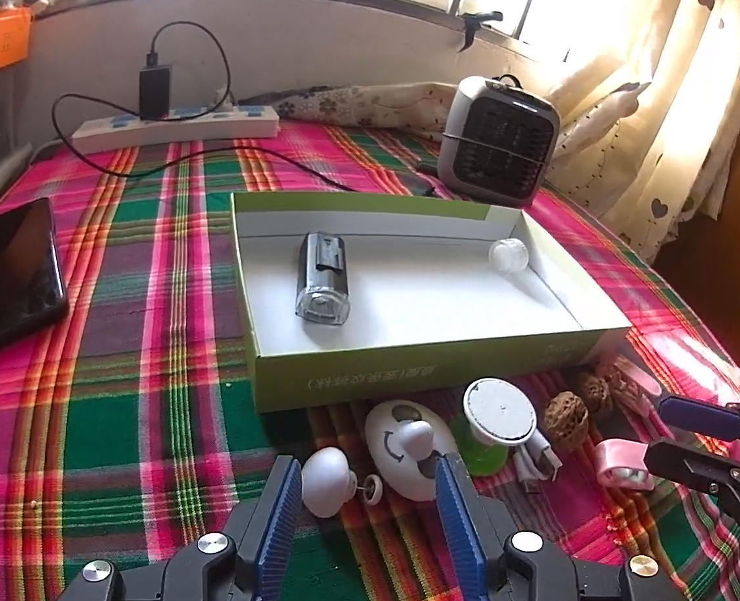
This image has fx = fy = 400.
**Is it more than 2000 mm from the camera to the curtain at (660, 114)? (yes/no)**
No

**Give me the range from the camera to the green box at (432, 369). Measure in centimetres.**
18.2

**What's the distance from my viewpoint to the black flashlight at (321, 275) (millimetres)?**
212

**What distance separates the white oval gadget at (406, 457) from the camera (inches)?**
5.6

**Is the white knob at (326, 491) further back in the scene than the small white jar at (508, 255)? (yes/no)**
No

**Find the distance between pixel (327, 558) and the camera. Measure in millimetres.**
123

